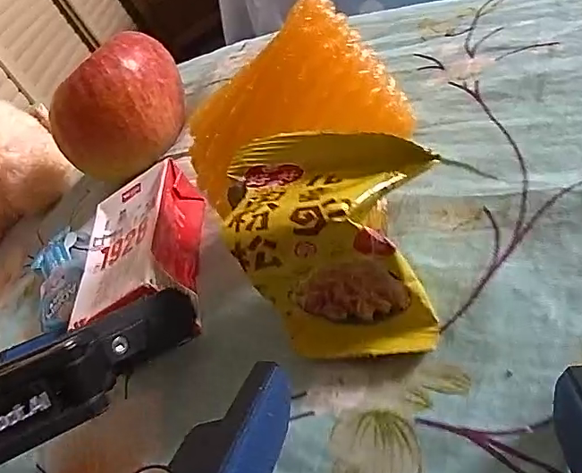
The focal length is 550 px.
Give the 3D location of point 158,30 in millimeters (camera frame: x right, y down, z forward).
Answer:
(-559, -803, 2063)

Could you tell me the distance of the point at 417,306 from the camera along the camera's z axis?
0.15m

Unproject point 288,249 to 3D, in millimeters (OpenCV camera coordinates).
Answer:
(-1, 3, 144)

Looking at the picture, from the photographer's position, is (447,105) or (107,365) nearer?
(107,365)

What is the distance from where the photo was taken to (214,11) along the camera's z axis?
2.03m

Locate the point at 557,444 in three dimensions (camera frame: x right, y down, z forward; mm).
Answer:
(58, 48, 108)

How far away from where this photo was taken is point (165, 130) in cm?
32.7

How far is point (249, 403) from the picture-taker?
3.99 inches

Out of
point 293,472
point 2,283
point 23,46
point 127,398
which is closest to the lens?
point 293,472

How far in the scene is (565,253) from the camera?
0.14 meters

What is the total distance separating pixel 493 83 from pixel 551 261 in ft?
0.31

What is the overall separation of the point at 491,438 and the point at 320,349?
0.197ft

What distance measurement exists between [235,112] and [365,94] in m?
0.04

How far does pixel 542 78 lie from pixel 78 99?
0.25 metres

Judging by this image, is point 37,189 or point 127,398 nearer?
point 127,398

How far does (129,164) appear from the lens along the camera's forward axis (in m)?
0.33

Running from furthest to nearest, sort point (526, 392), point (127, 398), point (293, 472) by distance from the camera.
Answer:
point (127, 398), point (293, 472), point (526, 392)

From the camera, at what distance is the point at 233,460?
0.09 meters

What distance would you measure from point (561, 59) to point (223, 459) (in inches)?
7.46

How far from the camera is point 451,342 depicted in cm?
14.5

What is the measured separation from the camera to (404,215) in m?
0.19

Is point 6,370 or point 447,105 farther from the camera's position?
point 447,105

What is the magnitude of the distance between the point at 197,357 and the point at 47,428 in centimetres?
6.8
